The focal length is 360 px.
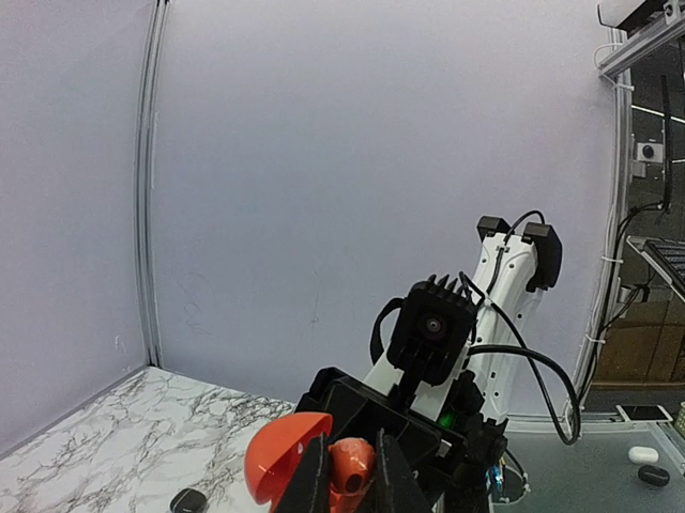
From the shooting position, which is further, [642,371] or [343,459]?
[642,371]

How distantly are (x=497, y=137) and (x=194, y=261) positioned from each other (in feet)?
2.26

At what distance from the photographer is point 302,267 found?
72.2 cm

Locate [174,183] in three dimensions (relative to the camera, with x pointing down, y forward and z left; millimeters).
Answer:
(-187, 757, 403)

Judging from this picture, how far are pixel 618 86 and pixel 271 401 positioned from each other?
0.94m

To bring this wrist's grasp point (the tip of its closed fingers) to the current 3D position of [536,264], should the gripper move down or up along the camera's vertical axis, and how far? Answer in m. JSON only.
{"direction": "up", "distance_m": 0.053}

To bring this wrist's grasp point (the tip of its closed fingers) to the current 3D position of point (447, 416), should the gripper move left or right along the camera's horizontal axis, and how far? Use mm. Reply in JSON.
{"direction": "right", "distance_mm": 84}

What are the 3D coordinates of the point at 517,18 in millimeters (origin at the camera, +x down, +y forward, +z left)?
(-467, 528, -320)

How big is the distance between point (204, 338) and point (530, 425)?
75.7cm

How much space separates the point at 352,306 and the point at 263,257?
21.0cm

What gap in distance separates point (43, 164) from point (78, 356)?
15.92 inches

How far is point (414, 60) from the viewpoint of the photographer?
0.59 m

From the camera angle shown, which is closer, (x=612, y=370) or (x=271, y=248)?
(x=271, y=248)

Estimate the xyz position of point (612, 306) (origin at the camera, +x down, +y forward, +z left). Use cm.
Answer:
(8.1, 56.3, -50.4)

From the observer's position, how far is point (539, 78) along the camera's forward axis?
0.55 meters

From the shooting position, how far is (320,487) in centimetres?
6.6

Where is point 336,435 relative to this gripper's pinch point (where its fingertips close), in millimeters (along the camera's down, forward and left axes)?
(31, 70, 7)

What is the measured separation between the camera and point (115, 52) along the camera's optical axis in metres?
0.60

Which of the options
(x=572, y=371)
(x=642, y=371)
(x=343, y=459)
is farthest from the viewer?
(x=642, y=371)

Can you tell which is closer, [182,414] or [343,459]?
[343,459]

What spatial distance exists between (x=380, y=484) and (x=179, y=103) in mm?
873

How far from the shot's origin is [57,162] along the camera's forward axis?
526 millimetres

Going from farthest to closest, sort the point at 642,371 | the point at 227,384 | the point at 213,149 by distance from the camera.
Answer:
the point at 642,371, the point at 227,384, the point at 213,149

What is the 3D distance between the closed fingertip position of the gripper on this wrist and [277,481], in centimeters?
3.5

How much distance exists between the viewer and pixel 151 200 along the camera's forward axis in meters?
0.78

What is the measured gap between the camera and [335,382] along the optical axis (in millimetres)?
198

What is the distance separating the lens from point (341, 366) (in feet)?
2.43
